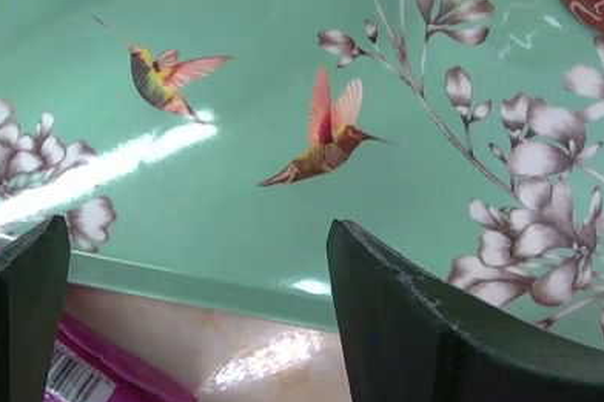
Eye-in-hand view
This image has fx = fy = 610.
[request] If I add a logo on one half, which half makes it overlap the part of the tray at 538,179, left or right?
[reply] right
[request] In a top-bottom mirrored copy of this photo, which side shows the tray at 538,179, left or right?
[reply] right
